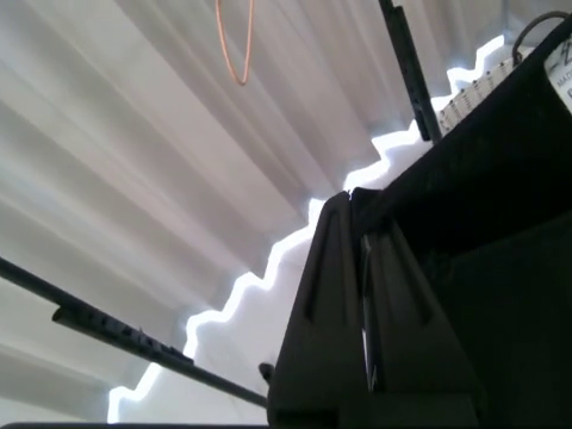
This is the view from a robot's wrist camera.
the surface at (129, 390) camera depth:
143.4 cm
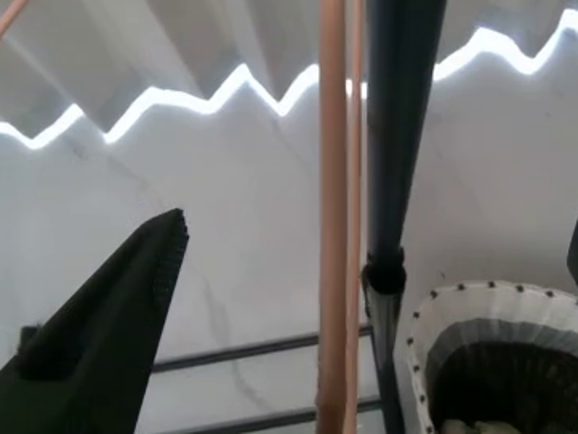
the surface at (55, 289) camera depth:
117.1 cm
